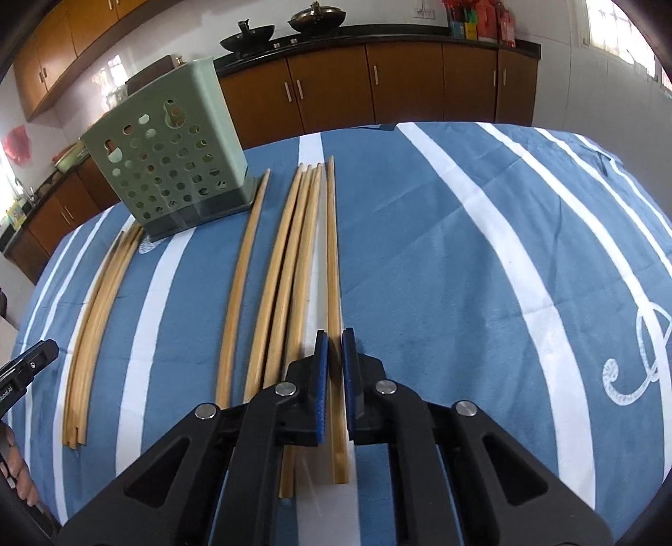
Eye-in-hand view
[INFO] distance between the green perforated utensil holder at (167,168) and the spot at pixel (356,391) (centimetres): 22
[INFO] lens-to-spot at pixel (316,167) distance (centimetres): 24
[INFO] depth order the green perforated utensil holder at (167,168) vs the spot at pixel (502,253) - farther: green perforated utensil holder at (167,168)
[INFO] lens-to-spot at pixel (257,405) distance (centimetres): 7
[INFO] the spot at pixel (403,423) vs the spot at pixel (399,286) closest: spot at pixel (403,423)
[INFO] distance from camera to the spot at pixel (343,342) (centimetres): 11
[INFO] d(the spot at pixel (343,342), the spot at pixel (502,253)) (centimetres): 12
[INFO] the spot at pixel (356,391) z-depth (centimetres): 8
